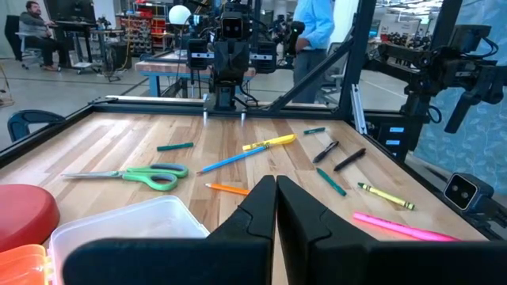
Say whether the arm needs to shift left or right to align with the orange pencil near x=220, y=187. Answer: Left.
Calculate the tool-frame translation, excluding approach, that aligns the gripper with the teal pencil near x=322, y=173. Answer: Right 11.3 centimeters, down 15.6 centimeters.
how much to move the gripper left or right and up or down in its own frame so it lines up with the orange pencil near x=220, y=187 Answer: Left 6.7 centimeters, down 15.2 centimeters.
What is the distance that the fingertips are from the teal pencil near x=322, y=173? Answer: About 38.3 centimeters.
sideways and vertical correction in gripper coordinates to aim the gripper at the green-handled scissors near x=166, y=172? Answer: Left 16.0 centimeters, down 13.7 centimeters.
